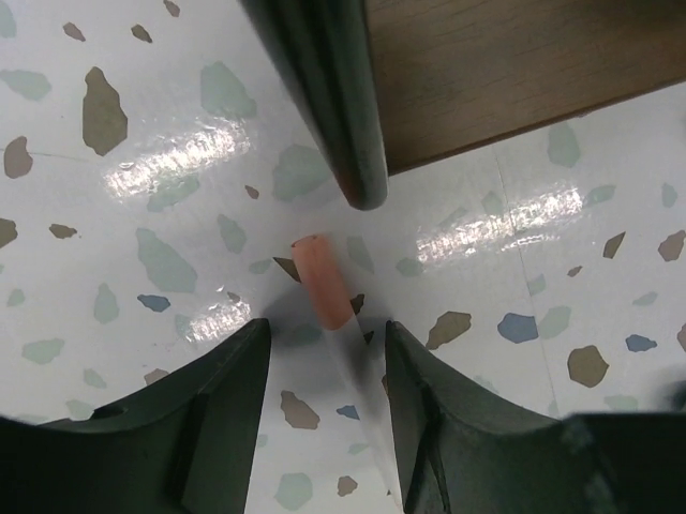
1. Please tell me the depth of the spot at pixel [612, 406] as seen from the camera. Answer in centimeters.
Somewhere near 16 cm.
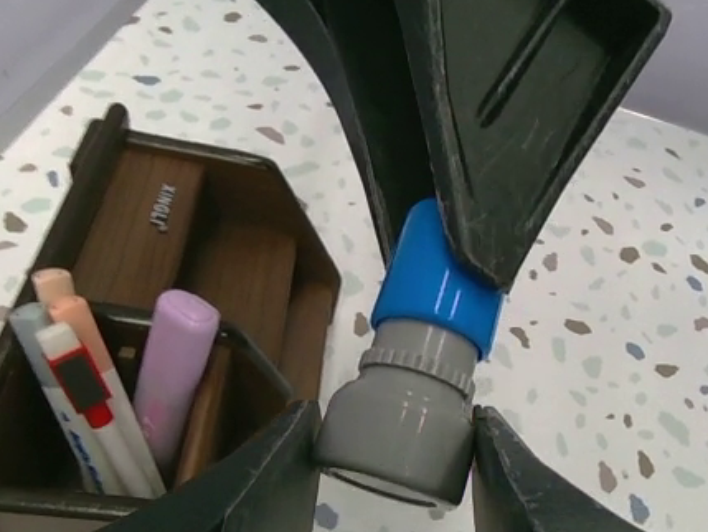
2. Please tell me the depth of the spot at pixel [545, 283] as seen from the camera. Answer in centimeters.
Somewhere near 48 cm.
